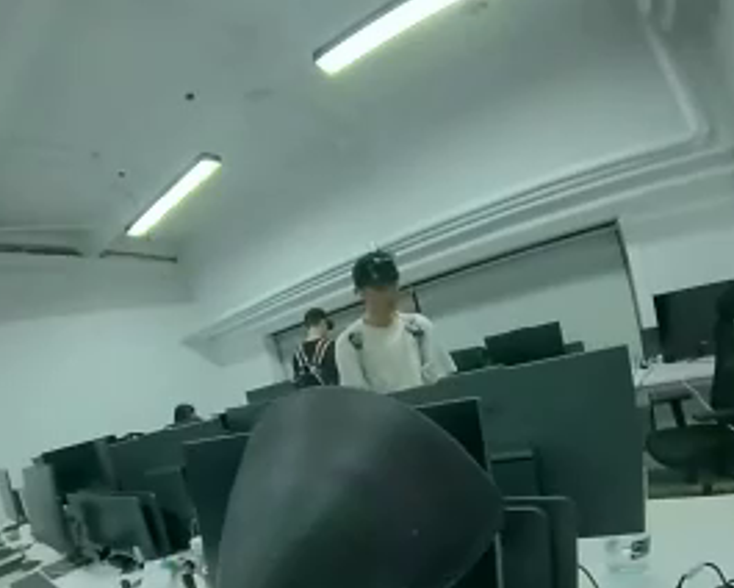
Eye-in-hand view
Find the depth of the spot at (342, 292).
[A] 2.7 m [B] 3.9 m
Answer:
B
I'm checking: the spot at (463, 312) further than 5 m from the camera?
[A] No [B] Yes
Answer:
A
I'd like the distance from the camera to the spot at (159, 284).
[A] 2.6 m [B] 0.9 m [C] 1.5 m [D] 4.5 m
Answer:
D
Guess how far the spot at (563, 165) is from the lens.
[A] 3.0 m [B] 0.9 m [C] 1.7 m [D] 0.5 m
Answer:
A
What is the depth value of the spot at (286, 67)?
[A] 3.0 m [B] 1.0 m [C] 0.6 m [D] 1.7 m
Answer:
A
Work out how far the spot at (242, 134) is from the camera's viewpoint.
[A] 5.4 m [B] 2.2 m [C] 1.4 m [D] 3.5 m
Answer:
D
